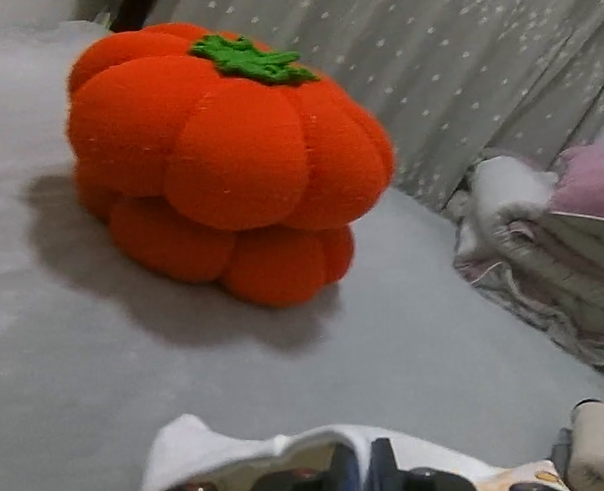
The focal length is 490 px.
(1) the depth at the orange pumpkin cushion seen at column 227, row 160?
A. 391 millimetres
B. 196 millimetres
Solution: A.
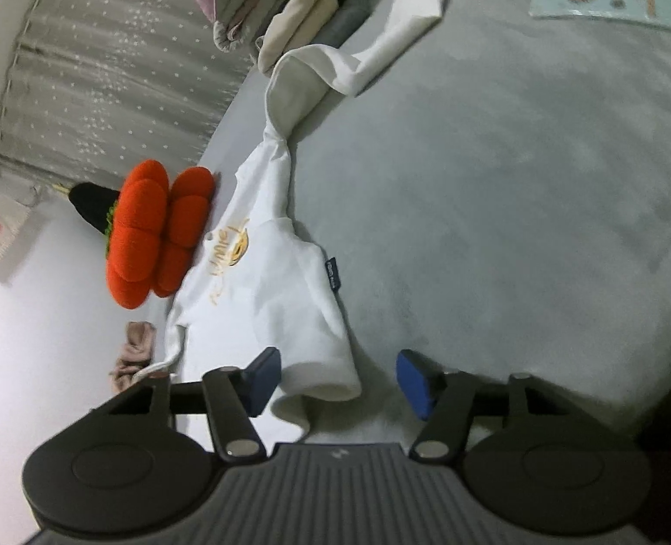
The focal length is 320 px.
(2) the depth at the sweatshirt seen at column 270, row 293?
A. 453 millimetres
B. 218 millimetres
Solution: B.
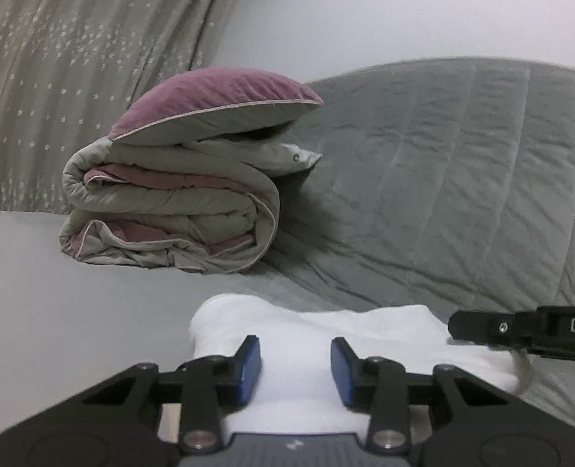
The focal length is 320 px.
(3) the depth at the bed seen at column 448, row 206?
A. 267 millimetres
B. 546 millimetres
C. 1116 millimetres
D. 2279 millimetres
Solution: B.
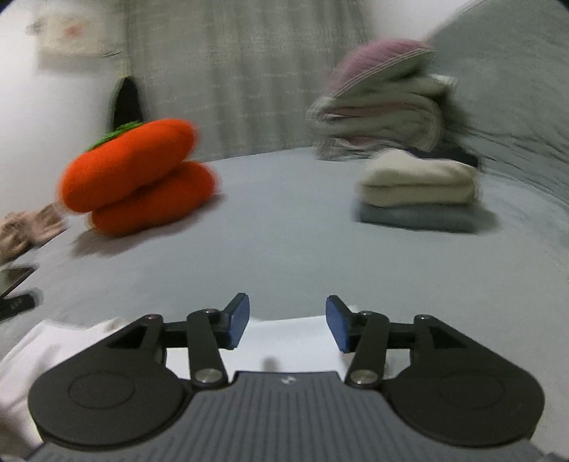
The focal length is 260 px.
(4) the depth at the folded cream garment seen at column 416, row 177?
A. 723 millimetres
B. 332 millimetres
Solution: B.
